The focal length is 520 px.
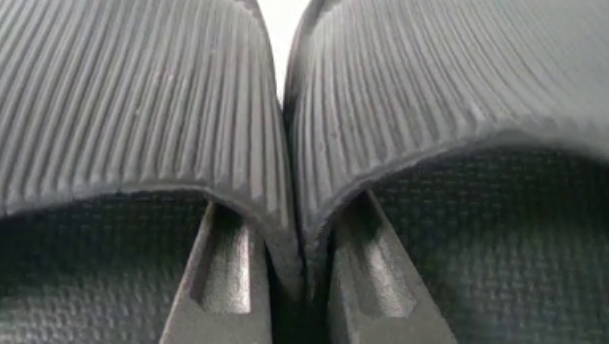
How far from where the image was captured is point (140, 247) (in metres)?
0.098

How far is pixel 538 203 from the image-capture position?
0.122 m

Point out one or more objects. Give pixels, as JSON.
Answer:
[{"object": "black slippers", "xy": [126, 104]}]

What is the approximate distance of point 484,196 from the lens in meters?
0.113

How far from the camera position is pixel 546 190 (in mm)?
123

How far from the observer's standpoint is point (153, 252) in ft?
0.320

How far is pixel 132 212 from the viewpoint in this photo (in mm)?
101

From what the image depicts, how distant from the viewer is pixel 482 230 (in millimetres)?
108

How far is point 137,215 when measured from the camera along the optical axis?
0.101 meters
